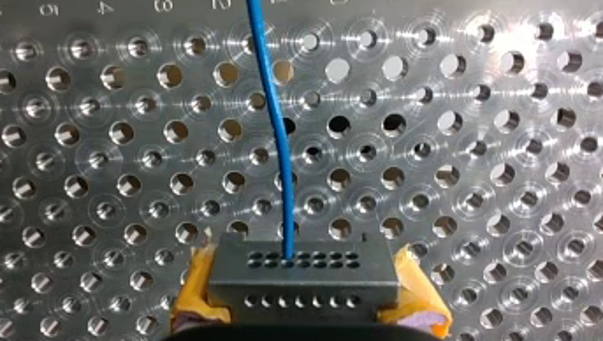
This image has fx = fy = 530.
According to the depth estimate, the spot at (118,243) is 20.7 cm from the camera.
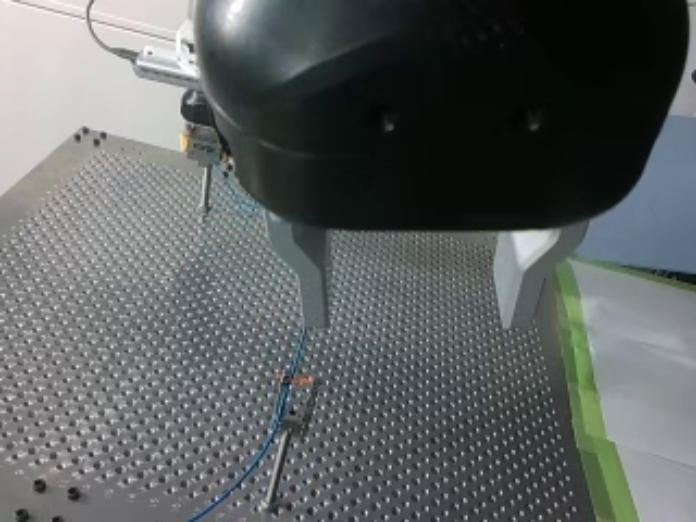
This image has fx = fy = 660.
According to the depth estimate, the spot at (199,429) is 66.5 cm from the camera.
